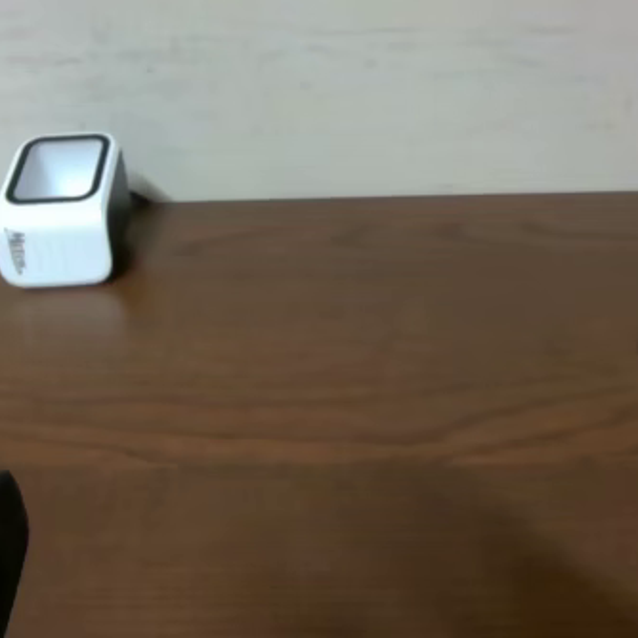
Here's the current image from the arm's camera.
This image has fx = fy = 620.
<question>How far are you from the white barcode scanner at 65,197? Measure from the fingertips.</question>
<answer>0.432 meters.</answer>
